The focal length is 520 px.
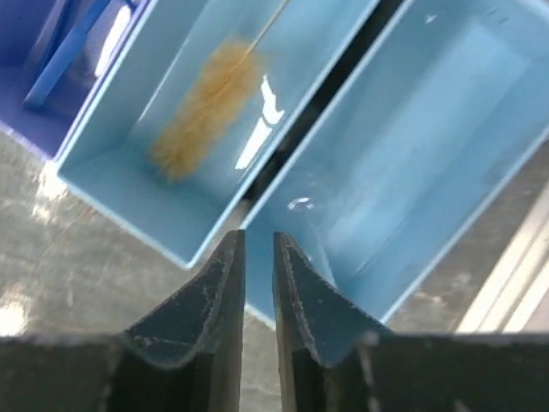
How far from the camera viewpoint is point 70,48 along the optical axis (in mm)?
234

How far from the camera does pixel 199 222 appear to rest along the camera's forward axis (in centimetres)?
26.2

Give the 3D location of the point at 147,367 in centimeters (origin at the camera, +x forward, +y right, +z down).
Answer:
(4.2, -1.0, 1.3)

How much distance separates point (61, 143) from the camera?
23.4 cm

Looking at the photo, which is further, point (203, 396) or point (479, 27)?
point (479, 27)

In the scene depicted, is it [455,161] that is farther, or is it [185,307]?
[455,161]

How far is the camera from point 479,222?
28.2cm

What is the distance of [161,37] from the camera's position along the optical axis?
0.751 feet

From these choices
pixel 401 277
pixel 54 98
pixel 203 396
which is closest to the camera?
pixel 203 396

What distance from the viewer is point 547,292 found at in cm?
29.6

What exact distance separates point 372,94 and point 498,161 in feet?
0.25

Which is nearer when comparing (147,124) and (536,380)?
(536,380)

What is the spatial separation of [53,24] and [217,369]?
25.7 cm

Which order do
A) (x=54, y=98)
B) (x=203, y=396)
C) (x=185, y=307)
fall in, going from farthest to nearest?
(x=54, y=98) → (x=185, y=307) → (x=203, y=396)

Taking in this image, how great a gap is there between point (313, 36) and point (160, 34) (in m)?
0.08

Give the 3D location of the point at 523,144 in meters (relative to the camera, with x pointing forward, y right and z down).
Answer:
(0.203, 0.098, -0.024)

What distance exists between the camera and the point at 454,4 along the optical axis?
24.2 centimetres

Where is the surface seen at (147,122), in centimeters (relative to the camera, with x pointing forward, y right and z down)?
(27.6, -6.9, -4.5)

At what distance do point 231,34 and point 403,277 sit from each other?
0.485 ft

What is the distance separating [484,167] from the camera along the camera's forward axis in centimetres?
22.5

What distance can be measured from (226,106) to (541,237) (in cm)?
18.9

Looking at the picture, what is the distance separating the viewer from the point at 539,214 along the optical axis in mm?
283

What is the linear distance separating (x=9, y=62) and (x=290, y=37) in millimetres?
149
